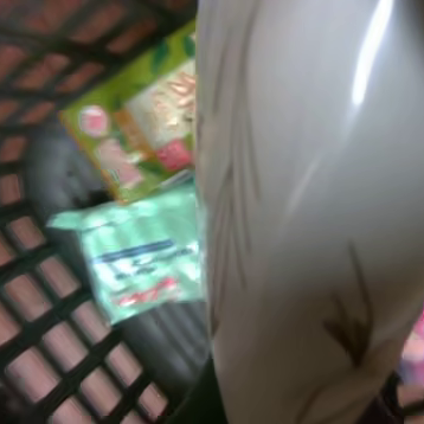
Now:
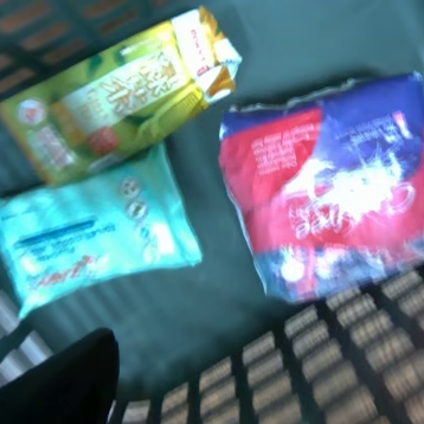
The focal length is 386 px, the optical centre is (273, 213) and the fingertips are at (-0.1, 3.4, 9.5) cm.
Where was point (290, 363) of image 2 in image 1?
out of view
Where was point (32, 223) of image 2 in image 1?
[110, 239]
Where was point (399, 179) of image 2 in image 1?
out of view
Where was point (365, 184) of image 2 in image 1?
out of view
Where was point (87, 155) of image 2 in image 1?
[158, 171]
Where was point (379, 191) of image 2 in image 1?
out of view
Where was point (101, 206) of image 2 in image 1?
[178, 227]
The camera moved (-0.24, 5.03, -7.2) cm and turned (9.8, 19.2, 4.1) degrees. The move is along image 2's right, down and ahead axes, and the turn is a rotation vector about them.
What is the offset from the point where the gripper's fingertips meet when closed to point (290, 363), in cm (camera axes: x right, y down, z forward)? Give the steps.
Match in image 1: out of view, so can't triangulate
Estimated depth ≈ 24.9 cm
Right of the camera = (x − centre x) × depth ÷ focal length = (290 − 273) × 24.9 ÷ 386 = 1.1 cm
Down from the camera = (y − centre y) × depth ÷ focal length = (363 − 213) × 24.9 ÷ 386 = 9.7 cm
From the fingertips = (right, down, depth) − fingertips = (1.1, 9.7, 24.9) − (-0.1, 3.4, 9.5) = (1.2, 6.3, 15.4) cm
Between the fingers? no
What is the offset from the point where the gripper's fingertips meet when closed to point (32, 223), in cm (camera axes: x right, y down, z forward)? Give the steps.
Match in image 1: (110, 239)
Lens distortion: small
Without the rotation = (110, 239) rotated by (-9.8, -19.2, -4.1) degrees = (-80, 343)
Disparity in y = 343 − 223 = 120 px
Pixels from centre = 343 − 213 = 130 px
Depth = (focal length × move down − pixels from centre × move ahead) ÷ disparity = (386 × 5.03 − 130 × (-7.2)) ÷ 120 = (1941.58 − (-936)) ÷ 120 = 2877.58 ÷ 120 = 24.0 cm
Right of the camera = (x − centre x) × depth ÷ focal length = (32 − 273) × 24.0 ÷ 386 = -15.0 cm
Down from the camera = (y − centre y) × depth ÷ focal length = (223 − 213) × 24.0 ÷ 386 = 0.6 cm
From the fingertips = (right, down, depth) − fingertips = (-15.0, 0.6, 24.0) − (-0.1, 3.4, 9.5) = (-14.9, -2.8, 14.5) cm
Between the fingers? no
